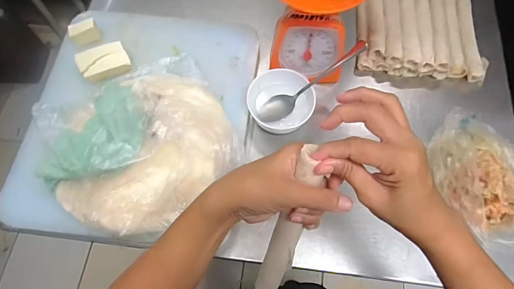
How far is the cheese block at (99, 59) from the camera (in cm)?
54.2
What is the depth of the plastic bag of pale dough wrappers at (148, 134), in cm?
47.8
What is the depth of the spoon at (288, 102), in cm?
51.9
